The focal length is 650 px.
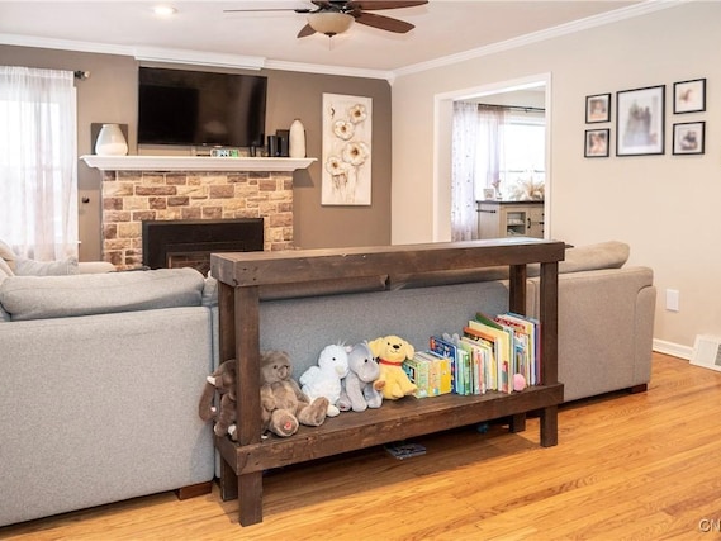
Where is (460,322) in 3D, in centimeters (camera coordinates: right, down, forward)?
(44, 23, 287)

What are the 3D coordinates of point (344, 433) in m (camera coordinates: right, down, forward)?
(-0.06, 0.58, 2.29)

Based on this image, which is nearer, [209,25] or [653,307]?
[653,307]

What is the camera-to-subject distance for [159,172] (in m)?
5.95

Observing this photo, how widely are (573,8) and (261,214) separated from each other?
11.0 feet

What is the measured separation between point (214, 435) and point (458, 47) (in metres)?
4.71

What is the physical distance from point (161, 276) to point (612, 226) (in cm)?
371

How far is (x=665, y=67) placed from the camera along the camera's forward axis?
4.51m

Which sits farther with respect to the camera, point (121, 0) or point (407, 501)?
point (121, 0)

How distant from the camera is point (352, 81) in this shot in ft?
23.2

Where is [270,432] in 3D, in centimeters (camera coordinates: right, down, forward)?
(-31, 56, 225)

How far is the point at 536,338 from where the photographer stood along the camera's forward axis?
2808 mm

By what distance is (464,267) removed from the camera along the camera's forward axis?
2.54 metres

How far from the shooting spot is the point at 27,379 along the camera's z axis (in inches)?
79.6

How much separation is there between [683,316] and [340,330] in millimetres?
2966

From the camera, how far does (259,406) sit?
2.15 meters

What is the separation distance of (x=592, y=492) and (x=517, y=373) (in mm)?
551

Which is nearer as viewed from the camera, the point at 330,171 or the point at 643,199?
the point at 643,199

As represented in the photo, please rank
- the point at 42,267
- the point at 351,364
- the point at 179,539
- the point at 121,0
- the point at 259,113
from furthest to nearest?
the point at 259,113, the point at 121,0, the point at 42,267, the point at 351,364, the point at 179,539

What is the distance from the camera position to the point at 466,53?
243 inches

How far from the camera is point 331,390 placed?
242 cm

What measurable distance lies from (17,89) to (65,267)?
2973mm

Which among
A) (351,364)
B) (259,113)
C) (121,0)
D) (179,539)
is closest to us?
(179,539)
